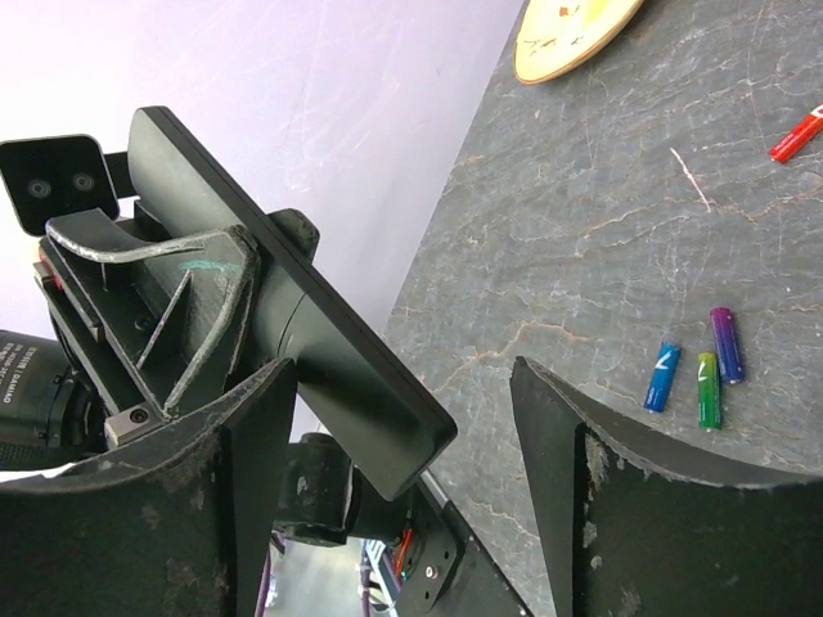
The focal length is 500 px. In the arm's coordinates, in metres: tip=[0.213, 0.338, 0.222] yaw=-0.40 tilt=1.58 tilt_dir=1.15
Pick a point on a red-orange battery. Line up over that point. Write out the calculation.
Red-orange battery: pixel (790, 140)
Spot straight below the gripper: (401, 370)
Offset right in the picture ≈ 0.097 m
Offset up in the picture ≈ 0.167 m
Picture right, in the arm's axes = (cos(yaw), sin(yaw)) = (cos(-0.40), sin(-0.40)) = (0.921, -0.389)
Picture up, in the arm's axes = (-sin(yaw), cos(yaw)) = (0.389, 0.921)
Move = offset right × picture right + offset up × picture up = 0.097 × (0.921, -0.389) + 0.167 × (0.389, 0.921) = (0.154, 0.116) m
Target = tip + move = (0.213, 0.338) + (0.154, 0.116) = (0.367, 0.454) m
Length of the move = √(0.154² + 0.116²) = 0.193 m
Lined up before moving (within 0.02 m)? 0.193 ≥ 0.02, so no
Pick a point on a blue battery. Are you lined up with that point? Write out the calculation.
Blue battery: pixel (670, 352)
Spot straight below the gripper: (401, 370)
Offset right in the picture ≈ -0.014 m (measured parallel to the ground, though from here the point appears right of the landing spot)
Offset up in the picture ≈ 0.091 m
Picture right, in the arm's axes = (cos(yaw), sin(yaw)) = (cos(-0.40), sin(-0.40)) = (0.921, -0.389)
Picture up, in the arm's axes = (-sin(yaw), cos(yaw)) = (0.389, 0.921)
Move = offset right × picture right + offset up × picture up = -0.014 × (0.921, -0.389) + 0.091 × (0.389, 0.921) = (0.023, 0.089) m
Target = tip + move = (0.213, 0.338) + (0.023, 0.089) = (0.236, 0.427) m
Length of the move = √(0.023² + 0.089²) = 0.092 m
Lined up (within 0.02 m)? 0.092 ≥ 0.02, so no
